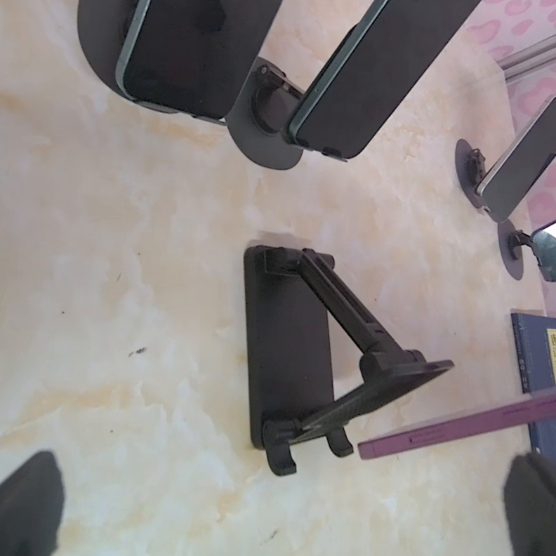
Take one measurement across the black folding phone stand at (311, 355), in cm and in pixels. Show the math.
Physical size ≈ 10.2 cm
Edges: (244, 277), (361, 414)
Size in the image = √((361 - 244)² + (414 - 277)²) = 180 px
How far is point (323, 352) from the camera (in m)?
0.327
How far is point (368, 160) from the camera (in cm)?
44.0
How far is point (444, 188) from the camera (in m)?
0.549
